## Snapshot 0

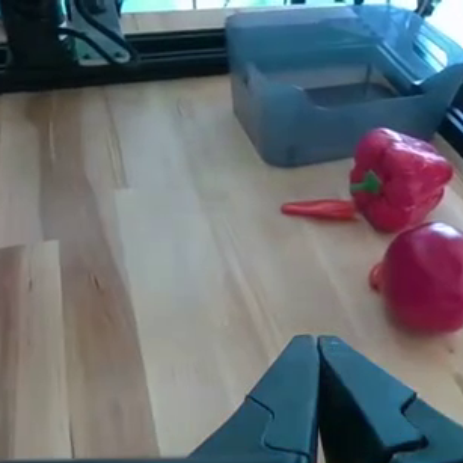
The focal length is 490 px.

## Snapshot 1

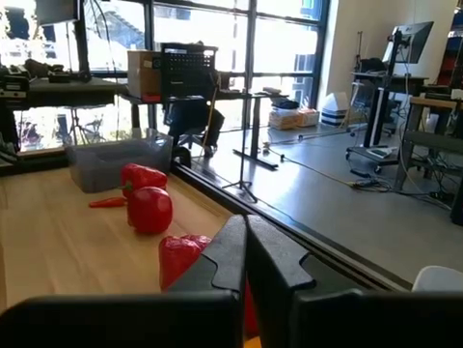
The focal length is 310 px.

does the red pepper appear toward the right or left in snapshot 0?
Right.

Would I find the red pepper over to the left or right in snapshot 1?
Left.

